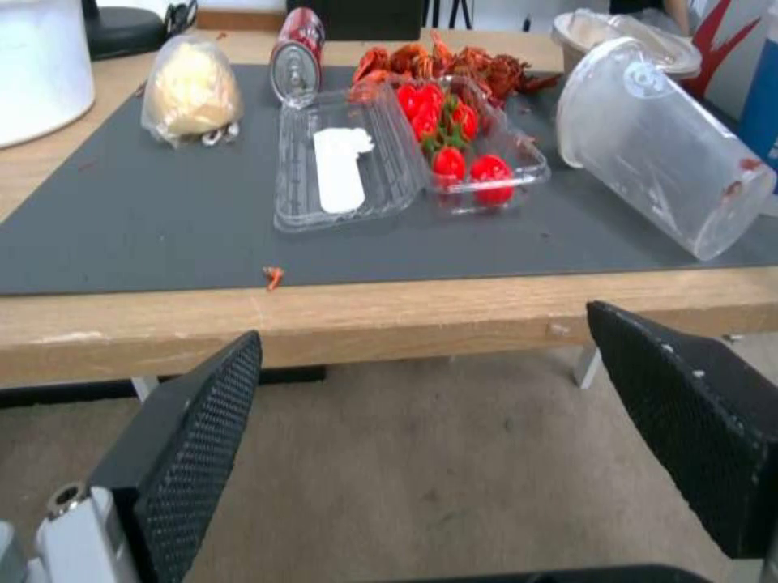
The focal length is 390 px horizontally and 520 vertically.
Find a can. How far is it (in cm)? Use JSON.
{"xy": [296, 57], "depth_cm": 42.0}
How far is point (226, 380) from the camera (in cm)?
9.6
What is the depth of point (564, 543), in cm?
91.1
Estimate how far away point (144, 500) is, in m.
0.066
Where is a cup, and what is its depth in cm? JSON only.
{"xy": [630, 128], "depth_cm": 29.7}
